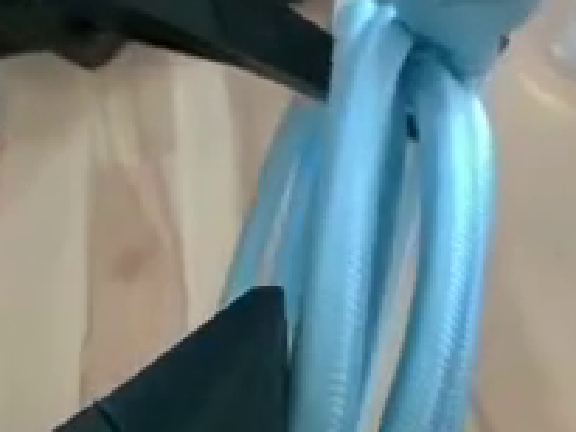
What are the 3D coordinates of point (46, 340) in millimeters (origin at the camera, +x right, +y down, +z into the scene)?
(-95, 50, 380)

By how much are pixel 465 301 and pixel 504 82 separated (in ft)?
1.203

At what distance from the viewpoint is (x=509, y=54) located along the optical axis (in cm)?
46.6

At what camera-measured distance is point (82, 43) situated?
7.00 inches

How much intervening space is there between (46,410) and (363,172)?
27.7cm

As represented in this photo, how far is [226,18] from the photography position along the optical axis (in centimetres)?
14.8

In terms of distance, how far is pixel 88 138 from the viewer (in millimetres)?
470

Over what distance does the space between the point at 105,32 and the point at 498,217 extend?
24.5cm

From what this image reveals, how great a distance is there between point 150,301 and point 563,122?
20.5 centimetres

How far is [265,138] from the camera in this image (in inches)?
17.69

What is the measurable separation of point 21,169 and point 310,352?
0.388 metres

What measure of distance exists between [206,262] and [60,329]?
64mm

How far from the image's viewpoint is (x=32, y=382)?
366mm

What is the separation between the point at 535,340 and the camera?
1.112 ft

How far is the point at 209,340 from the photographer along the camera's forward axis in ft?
0.300

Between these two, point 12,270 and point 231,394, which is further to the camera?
point 12,270

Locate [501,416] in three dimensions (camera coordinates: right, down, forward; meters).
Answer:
(0.076, 0.071, 0.319)

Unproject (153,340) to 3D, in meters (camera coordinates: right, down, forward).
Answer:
(-0.052, 0.049, 0.371)

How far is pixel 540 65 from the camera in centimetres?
45.6
